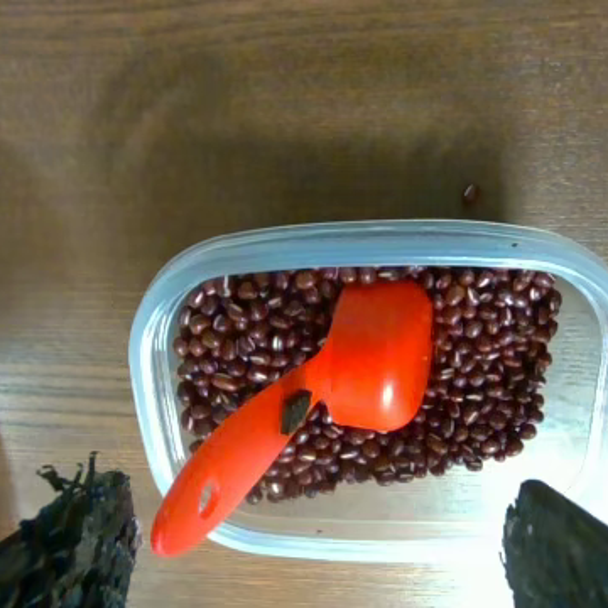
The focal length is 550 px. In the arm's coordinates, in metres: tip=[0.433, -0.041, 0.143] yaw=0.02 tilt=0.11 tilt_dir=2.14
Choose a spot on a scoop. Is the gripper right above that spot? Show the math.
Scoop: pixel (363, 374)
Where the gripper would land: (345, 320)
Gap right in the picture ≈ 0.006 m
Gap up in the picture ≈ -0.016 m
Picture right, in the arm's axes = (cos(yaw), sin(yaw)) = (cos(0.02), sin(0.02)) = (1.000, 0.020)
Picture up, in the arm's axes = (-sin(yaw), cos(yaw)) = (-0.020, 1.000)
Move = gap right × picture right + gap up × picture up = 0.006 × (1.000, 0.020) + (-0.016) × (-0.020, 1.000) = (0.006, -0.016) m
Target = tip + move = (0.433, -0.041) + (0.006, -0.016) = (0.439, -0.057) m
Distance to move = √(0.006² + (-0.016)²) = 0.017 m
Lined up (within 0.02 m)? 0.017 < 0.02, so yes
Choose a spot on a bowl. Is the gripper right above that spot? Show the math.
Bowl: pixel (428, 521)
Where the gripper would land: (345, 320)
Gap right in the picture ≈ 0.031 m
Gap up in the picture ≈ -0.079 m
Picture right, in the arm's axes = (cos(yaw), sin(yaw)) = (cos(0.02), sin(0.02)) = (1.000, 0.020)
Picture up, in the arm's axes = (-sin(yaw), cos(yaw)) = (-0.020, 1.000)
Move = gap right × picture right + gap up × picture up = 0.031 × (1.000, 0.020) + (-0.079) × (-0.020, 1.000) = (0.033, -0.078) m
Target = tip + move = (0.433, -0.041) + (0.033, -0.078) = (0.466, -0.119) m
Distance to move = √(0.033² + (-0.078)²) = 0.085 m
Lined up (within 0.02 m)? 0.085 ≥ 0.02, so no
